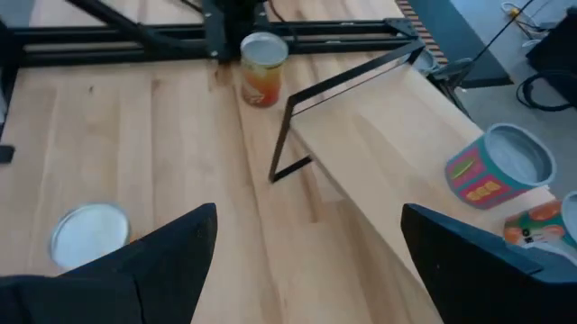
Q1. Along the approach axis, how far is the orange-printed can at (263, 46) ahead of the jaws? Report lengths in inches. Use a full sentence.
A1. Looking down the gripper's axis, the fingertips are behind the orange-printed can at (263, 46) by 14.5 inches.

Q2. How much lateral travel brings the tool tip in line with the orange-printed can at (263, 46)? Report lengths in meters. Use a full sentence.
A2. The off-center distance of the orange-printed can at (263, 46) from the gripper centerline is 0.045 meters left.

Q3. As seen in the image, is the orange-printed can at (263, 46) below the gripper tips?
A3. No.

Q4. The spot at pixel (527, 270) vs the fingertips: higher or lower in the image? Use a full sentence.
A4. The spot at pixel (527, 270) is lower in the image.

